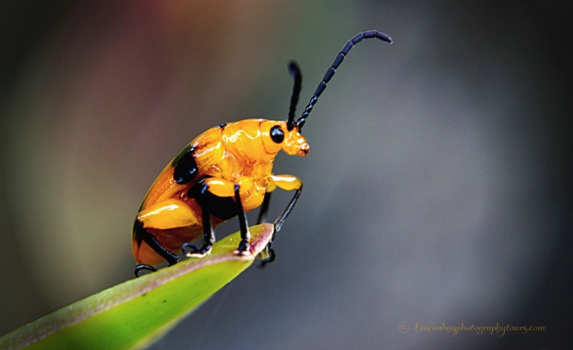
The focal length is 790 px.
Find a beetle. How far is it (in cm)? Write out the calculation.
Pixel: (224, 181)
Endpoints: (136, 260), (385, 34)
Span in pixels = √((385 − 136)² + (260 − 34)²) = 336 px
Physical span ≈ 1.1 cm
Distance from the camera = focal length × physical span ÷ span in pixels = 790 × 1.1 ÷ 336 = 2.6 cm
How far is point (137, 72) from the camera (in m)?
0.038
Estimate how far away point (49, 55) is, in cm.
3.6
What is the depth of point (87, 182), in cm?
3.7
